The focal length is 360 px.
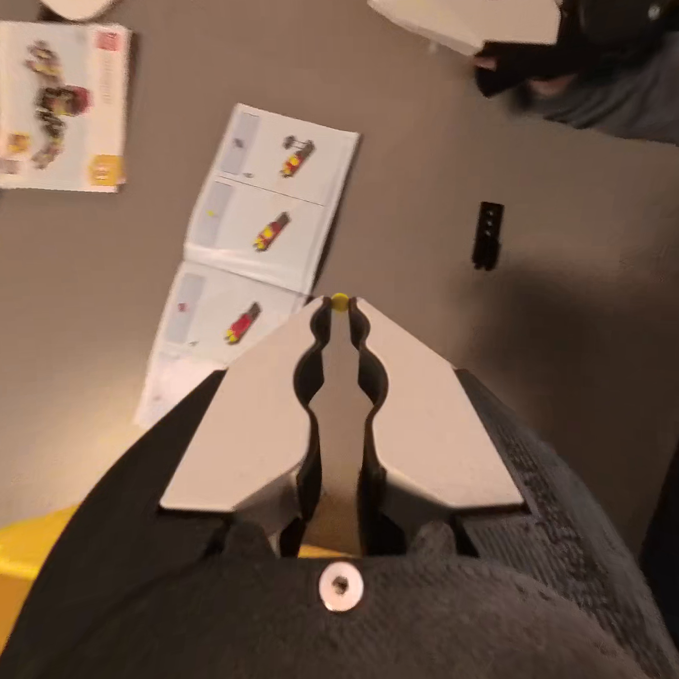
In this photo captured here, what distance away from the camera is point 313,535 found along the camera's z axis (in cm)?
27.4

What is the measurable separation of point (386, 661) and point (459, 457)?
1.48 inches

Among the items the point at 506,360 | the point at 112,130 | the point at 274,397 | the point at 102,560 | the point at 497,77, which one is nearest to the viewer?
the point at 102,560

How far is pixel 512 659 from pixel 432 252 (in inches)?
10.60

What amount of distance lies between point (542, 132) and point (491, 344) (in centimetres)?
17.4

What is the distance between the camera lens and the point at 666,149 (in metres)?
0.281

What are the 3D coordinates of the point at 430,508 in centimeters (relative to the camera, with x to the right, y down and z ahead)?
(1.6, 3.0, 6.5)

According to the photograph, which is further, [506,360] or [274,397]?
[506,360]

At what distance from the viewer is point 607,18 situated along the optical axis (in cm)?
19.0

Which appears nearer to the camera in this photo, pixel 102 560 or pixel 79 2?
pixel 102 560

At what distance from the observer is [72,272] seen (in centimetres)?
29.4

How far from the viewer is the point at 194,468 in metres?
0.071

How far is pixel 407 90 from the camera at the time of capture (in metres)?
0.294

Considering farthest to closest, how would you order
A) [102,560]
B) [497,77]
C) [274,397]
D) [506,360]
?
[506,360]
[497,77]
[274,397]
[102,560]

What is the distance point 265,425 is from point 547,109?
329 millimetres

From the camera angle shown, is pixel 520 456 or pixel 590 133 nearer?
pixel 520 456

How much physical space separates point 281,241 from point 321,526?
0.718ft

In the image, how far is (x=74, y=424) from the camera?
0.285m

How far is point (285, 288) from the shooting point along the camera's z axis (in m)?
0.282

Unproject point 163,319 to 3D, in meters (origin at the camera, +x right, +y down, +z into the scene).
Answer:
(-0.135, -0.015, 0.281)

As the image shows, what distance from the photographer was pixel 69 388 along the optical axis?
0.942 ft

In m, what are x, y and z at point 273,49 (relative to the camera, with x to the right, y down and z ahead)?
(-0.055, -0.239, 0.301)
